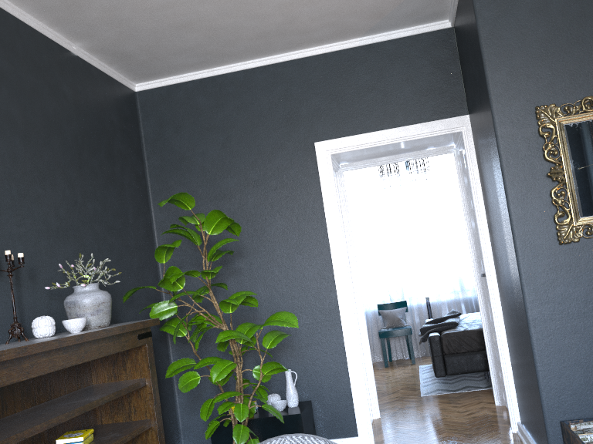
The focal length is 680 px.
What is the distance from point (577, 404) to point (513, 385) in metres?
1.12

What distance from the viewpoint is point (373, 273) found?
9.55 meters

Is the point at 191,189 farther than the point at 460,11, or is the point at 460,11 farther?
the point at 191,189

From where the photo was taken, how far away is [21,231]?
3501 mm

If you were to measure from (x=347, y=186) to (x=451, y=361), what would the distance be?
3.67 metres

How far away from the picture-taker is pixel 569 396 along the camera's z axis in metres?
3.72

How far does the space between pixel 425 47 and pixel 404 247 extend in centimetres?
477

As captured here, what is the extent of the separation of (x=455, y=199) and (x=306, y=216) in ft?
15.6

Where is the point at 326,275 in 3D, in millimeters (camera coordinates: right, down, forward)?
(227, 401, 5112)

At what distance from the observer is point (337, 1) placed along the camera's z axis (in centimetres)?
442

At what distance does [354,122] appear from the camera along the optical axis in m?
5.15

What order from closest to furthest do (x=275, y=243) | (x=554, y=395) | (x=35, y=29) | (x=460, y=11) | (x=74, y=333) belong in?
(x=74, y=333) < (x=554, y=395) < (x=35, y=29) < (x=460, y=11) < (x=275, y=243)

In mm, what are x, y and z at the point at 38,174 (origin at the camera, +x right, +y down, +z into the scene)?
(-1429, -264, 3768)

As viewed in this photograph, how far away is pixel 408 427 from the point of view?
5.41m

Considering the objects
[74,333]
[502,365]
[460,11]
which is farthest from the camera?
[502,365]

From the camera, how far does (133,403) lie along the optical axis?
3.85 metres

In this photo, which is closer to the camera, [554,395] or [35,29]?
[554,395]

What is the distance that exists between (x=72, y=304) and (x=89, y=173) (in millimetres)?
1217

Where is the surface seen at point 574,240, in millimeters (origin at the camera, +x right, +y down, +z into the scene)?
(1502, 103, 3735)

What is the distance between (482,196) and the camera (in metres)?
4.93

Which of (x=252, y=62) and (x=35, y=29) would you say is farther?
(x=252, y=62)

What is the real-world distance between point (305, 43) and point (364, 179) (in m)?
4.68

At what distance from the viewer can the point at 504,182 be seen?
3844 mm
